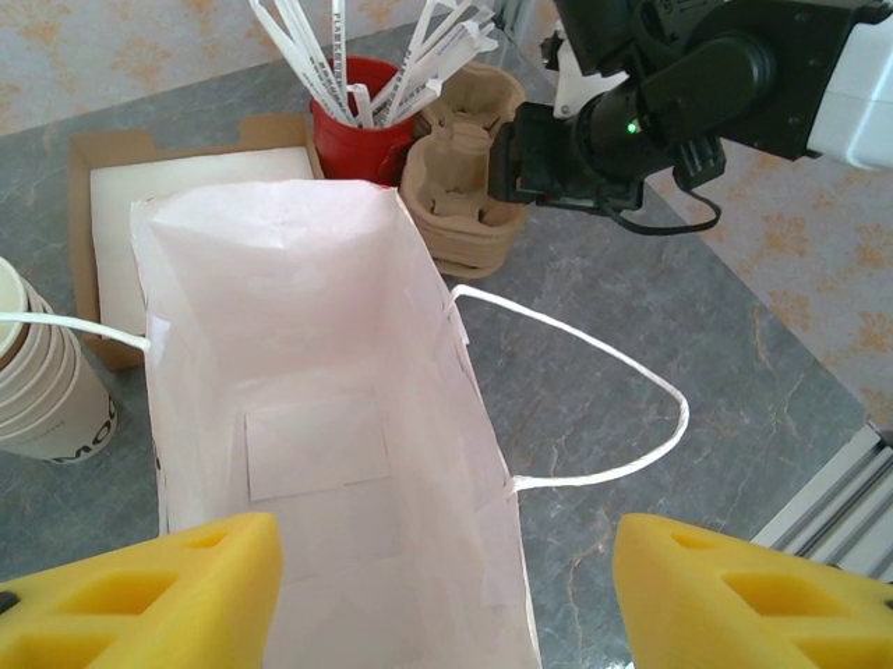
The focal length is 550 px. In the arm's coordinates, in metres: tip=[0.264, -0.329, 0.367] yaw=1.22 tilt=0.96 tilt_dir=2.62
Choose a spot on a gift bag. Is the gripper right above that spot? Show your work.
Gift bag: pixel (321, 363)
Going straight down, the gripper lands at: (345, 605)
Offset right in the image ≈ -0.032 m
Offset up in the image ≈ 0.158 m
Image right, in the arm's axes = (cos(yaw), sin(yaw)) = (cos(1.22), sin(1.22)) = (0.344, 0.939)
Image up, in the arm's axes = (-sin(yaw), cos(yaw)) = (-0.939, 0.344)
Move = offset right * image right + offset up * image up = -0.032 * (0.344, 0.939) + 0.158 * (-0.939, 0.344) = (-0.159, 0.024) m
New position = tip + move = (0.264, -0.329) + (-0.159, 0.024) = (0.105, -0.305) m
Length of the move = sqrt((-0.159)^2 + 0.024^2) = 0.161 m
Lined up (within 0.02 m)? 0.161 >= 0.02, so no
